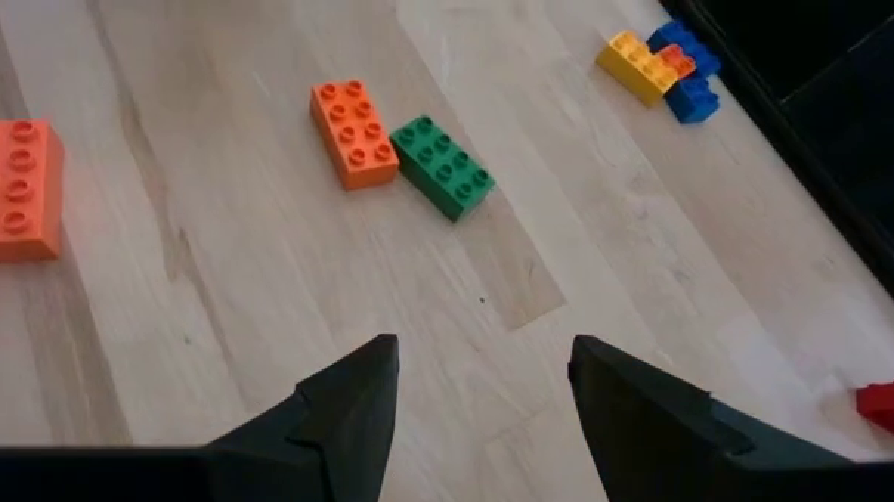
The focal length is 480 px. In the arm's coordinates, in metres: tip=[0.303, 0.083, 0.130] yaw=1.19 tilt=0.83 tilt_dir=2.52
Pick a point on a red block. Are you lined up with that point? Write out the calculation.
Red block: at (884, 399)
Spot straight below the gripper: (394, 425)
Offset right in the image ~ 0.335 m
Offset up in the image ~ 0.026 m
Image right, in the arm's axes = (cos(yaw), sin(yaw)) = (cos(1.19), sin(1.19)) = (0.372, 0.928)
Image up, in the arm's axes = (-sin(yaw), cos(yaw)) = (-0.928, 0.372)
Move = offset right * image right + offset up * image up = 0.335 * (0.372, 0.928) + 0.026 * (-0.928, 0.372) = (0.100, 0.321) m
Goal = tip + move = (0.303, 0.083) + (0.100, 0.321) = (0.403, 0.404) m
Distance to move = sqrt(0.100**2 + 0.321**2) = 0.336 m
Lined up (within 0.02 m)? 0.336 >= 0.02, so no
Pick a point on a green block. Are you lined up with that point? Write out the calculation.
Green block: at (441, 170)
Spot straight below the gripper: (394, 425)
Offset right in the image ~ 0.019 m
Offset up in the image ~ 0.142 m
Image right, in the arm's axes = (cos(yaw), sin(yaw)) = (cos(1.19), sin(1.19)) = (0.372, 0.928)
Image up, in the arm's axes = (-sin(yaw), cos(yaw)) = (-0.928, 0.372)
Move = offset right * image right + offset up * image up = 0.019 * (0.372, 0.928) + 0.142 * (-0.928, 0.372) = (-0.125, 0.070) m
Goal = tip + move = (0.303, 0.083) + (-0.125, 0.070) = (0.178, 0.153) m
Distance to move = sqrt((-0.125)**2 + 0.070**2) = 0.143 m
Lined up (within 0.02 m)? 0.143 >= 0.02, so no
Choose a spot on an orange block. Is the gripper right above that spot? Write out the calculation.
Orange block: at (343, 109)
Spot straight below the gripper: (394, 425)
Offset right in the image ~ -0.040 m
Offset up in the image ~ 0.173 m
Image right, in the arm's axes = (cos(yaw), sin(yaw)) = (cos(1.19), sin(1.19)) = (0.372, 0.928)
Image up, in the arm's axes = (-sin(yaw), cos(yaw)) = (-0.928, 0.372)
Move = offset right * image right + offset up * image up = -0.040 * (0.372, 0.928) + 0.173 * (-0.928, 0.372) = (-0.175, 0.027) m
Goal = tip + move = (0.303, 0.083) + (-0.175, 0.027) = (0.128, 0.110) m
Distance to move = sqrt((-0.175)**2 + 0.027**2) = 0.177 m
Lined up (within 0.02 m)? 0.177 >= 0.02, so no
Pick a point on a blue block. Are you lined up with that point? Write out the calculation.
Blue block: at (690, 98)
Spot straight below the gripper: (394, 425)
Offset right in the image ~ 0.238 m
Offset up in the image ~ 0.269 m
Image right, in the arm's axes = (cos(yaw), sin(yaw)) = (cos(1.19), sin(1.19)) = (0.372, 0.928)
Image up, in the arm's axes = (-sin(yaw), cos(yaw)) = (-0.928, 0.372)
Move = offset right * image right + offset up * image up = 0.238 * (0.372, 0.928) + 0.269 * (-0.928, 0.372) = (-0.161, 0.321) m
Goal = tip + move = (0.303, 0.083) + (-0.161, 0.321) = (0.142, 0.404) m
Distance to move = sqrt((-0.161)**2 + 0.321**2) = 0.359 m
Lined up (within 0.02 m)? 0.359 >= 0.02, so no
